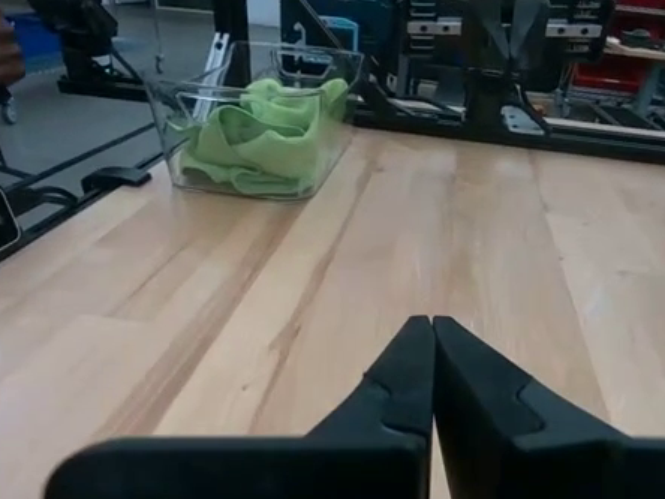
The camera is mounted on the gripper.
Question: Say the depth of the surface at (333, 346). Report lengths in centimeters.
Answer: Close to 30.2 centimeters.

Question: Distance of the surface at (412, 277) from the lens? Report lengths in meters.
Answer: 0.368 meters.

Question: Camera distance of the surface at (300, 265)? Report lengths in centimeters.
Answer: Depth: 38.0 centimeters.

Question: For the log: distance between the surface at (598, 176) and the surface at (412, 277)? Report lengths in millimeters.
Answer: Close to 352 millimeters.

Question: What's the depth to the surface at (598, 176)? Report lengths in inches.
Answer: It's about 22.3 inches away.

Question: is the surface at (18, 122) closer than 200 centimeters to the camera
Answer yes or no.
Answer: No

